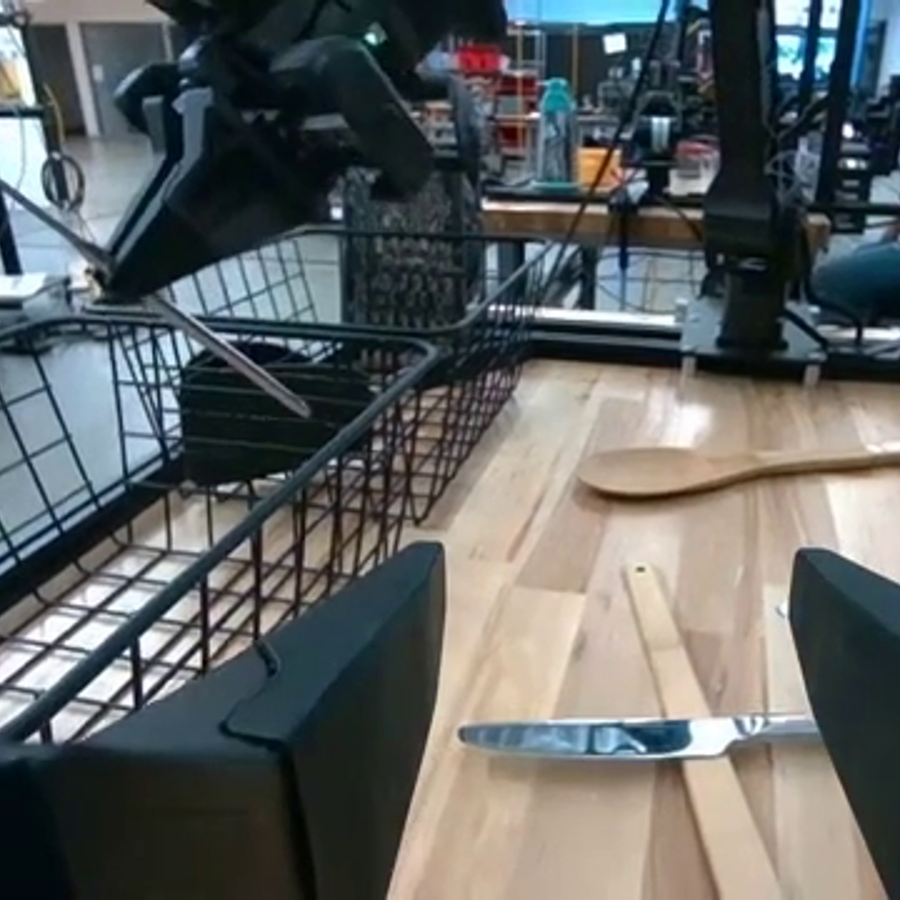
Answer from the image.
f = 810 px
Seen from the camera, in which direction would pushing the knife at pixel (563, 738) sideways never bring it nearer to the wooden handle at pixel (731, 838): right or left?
Left.
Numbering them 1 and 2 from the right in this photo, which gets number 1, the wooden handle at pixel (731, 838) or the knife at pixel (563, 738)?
The wooden handle.
